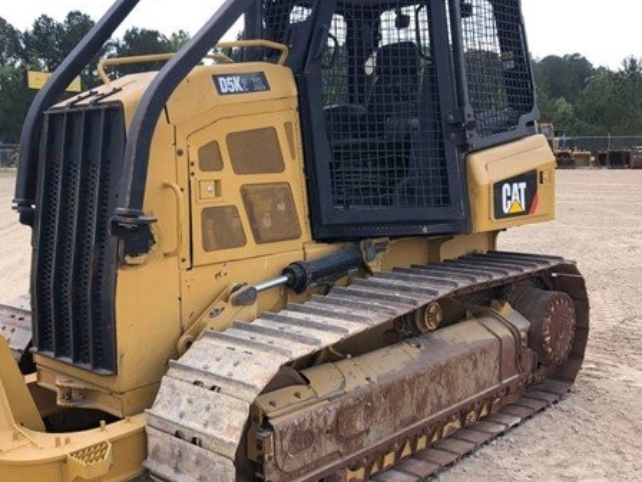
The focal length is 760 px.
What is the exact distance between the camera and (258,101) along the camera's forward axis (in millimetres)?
4275

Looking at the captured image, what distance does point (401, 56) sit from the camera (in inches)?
194

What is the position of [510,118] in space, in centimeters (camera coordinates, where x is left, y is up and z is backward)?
(-139, 90, -567)

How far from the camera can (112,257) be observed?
375cm

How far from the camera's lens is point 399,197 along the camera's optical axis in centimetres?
482

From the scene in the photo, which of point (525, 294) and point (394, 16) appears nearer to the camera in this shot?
point (394, 16)

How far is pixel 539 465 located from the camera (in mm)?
4702

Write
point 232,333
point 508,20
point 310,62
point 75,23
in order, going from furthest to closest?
1. point 75,23
2. point 508,20
3. point 310,62
4. point 232,333

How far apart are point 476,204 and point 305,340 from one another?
1.88 meters

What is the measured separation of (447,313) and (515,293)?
0.75 m

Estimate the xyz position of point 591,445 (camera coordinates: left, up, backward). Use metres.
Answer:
(-1.73, -1.31, -5.02)

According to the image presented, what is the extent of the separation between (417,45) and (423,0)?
28cm

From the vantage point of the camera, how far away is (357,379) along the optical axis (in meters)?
4.15

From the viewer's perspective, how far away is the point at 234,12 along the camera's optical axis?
374 cm

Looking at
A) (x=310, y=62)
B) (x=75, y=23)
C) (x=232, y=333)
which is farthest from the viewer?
(x=75, y=23)

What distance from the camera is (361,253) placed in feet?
15.5

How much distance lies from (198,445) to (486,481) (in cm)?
192

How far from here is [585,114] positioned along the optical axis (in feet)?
216

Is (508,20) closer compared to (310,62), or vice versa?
(310,62)

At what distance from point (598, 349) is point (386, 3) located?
13.3ft

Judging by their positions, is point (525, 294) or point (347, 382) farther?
point (525, 294)

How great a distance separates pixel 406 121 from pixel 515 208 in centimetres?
111

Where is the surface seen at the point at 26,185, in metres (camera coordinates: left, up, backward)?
(1.74, 0.33, -4.43)
